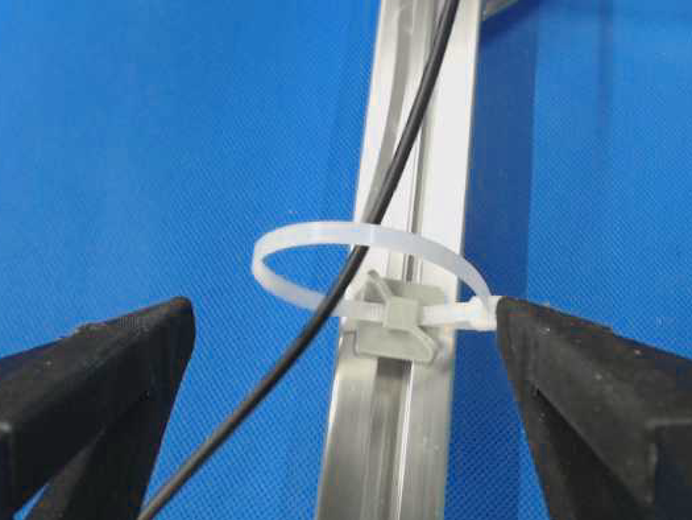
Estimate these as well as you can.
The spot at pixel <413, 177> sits 9.2 inches from the camera.
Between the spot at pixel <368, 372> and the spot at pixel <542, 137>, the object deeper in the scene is the spot at pixel <542, 137>.
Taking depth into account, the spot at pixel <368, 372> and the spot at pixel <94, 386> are 4.2 inches apart.
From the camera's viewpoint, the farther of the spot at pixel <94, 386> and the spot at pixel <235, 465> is the spot at pixel <235, 465>.
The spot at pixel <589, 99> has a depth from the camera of 10.8 inches.
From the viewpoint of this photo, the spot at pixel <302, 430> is 8.9 inches away.
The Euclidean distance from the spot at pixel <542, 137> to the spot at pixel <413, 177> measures 2.2 inches.
